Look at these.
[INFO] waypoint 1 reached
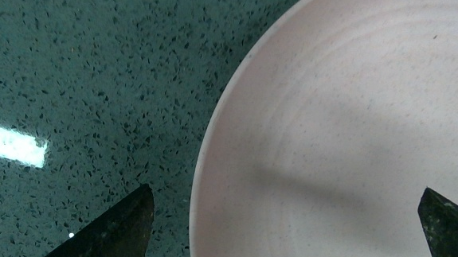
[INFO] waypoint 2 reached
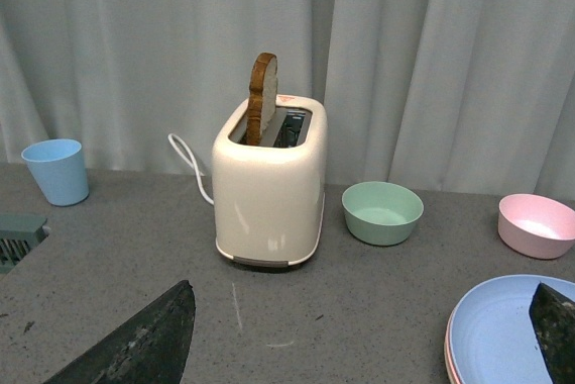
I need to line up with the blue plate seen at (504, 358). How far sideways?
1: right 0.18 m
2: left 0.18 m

1

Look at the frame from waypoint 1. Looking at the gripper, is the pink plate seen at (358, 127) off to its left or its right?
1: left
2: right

2

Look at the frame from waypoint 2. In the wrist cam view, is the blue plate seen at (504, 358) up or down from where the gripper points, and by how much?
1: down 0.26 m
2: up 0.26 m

1

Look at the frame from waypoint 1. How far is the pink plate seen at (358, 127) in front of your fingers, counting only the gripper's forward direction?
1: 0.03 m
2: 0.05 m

2

